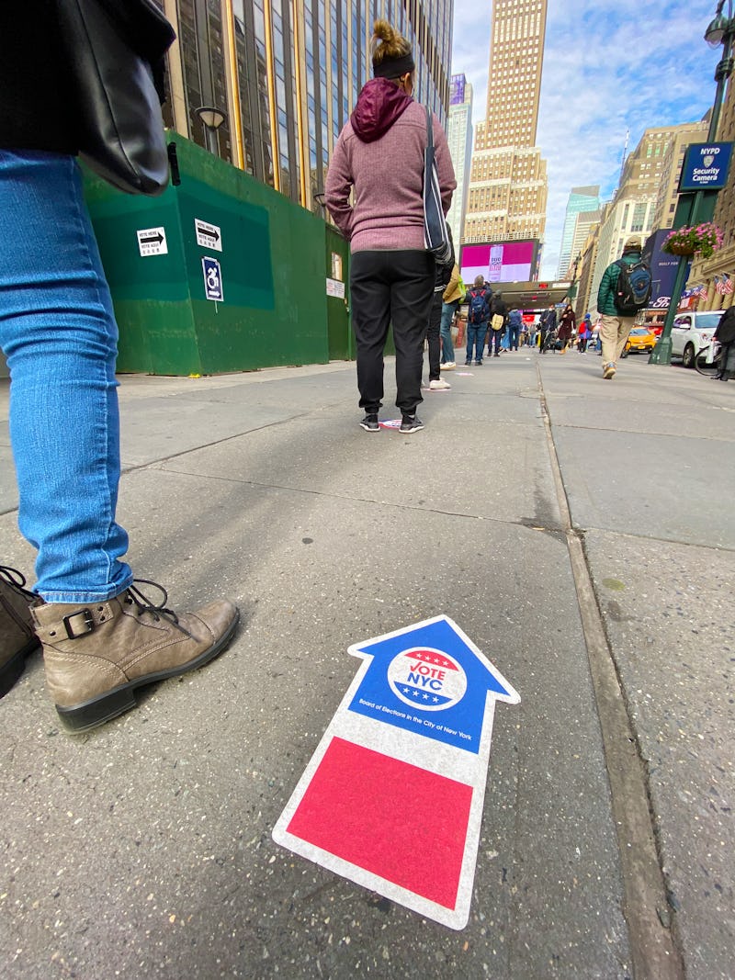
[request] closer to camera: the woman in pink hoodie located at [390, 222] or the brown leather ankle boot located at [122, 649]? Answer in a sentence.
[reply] Of the woman in pink hoodie located at [390, 222] and the brown leather ankle boot located at [122, 649], the shallower in depth is the brown leather ankle boot.
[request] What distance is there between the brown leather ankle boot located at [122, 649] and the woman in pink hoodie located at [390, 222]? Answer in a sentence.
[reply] Between the brown leather ankle boot located at [122, 649] and the woman in pink hoodie located at [390, 222], the distance is 172.2cm.
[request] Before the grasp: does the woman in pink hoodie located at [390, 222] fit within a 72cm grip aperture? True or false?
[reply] True
